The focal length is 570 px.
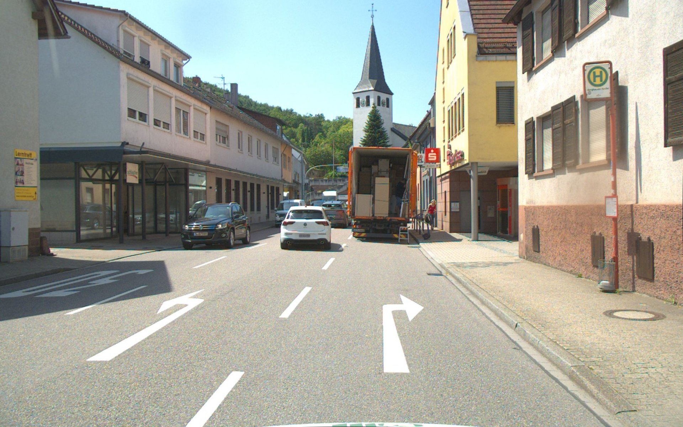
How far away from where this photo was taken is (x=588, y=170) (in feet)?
37.9

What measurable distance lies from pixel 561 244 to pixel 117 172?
19.9 m

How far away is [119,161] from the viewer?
22222mm

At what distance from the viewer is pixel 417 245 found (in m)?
22.8

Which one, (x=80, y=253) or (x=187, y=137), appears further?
(x=187, y=137)

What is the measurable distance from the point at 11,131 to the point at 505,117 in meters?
17.8

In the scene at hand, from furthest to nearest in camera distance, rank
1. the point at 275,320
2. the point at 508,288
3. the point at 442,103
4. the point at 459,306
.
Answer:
the point at 442,103 > the point at 508,288 > the point at 459,306 > the point at 275,320

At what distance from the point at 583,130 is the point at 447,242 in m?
11.8

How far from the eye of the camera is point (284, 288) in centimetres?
1078

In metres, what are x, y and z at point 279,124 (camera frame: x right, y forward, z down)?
(-6.46, 55.20, -7.82)

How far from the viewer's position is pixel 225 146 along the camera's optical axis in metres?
36.1

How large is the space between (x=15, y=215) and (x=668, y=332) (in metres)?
15.9

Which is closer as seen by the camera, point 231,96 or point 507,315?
point 507,315

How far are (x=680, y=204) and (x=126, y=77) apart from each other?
20.5 metres

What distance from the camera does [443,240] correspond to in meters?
23.9

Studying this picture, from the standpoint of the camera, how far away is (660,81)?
8.85 meters

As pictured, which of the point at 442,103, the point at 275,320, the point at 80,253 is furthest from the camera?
the point at 442,103

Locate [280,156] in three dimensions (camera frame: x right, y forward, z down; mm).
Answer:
(-6008, 51396, -4575)

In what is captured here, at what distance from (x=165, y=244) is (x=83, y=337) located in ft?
57.2

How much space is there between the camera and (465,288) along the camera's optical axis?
36.8 feet

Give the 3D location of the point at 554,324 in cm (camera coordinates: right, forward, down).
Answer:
(258, 714, 135)

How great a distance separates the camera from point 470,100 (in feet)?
77.3

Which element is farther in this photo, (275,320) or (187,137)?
(187,137)
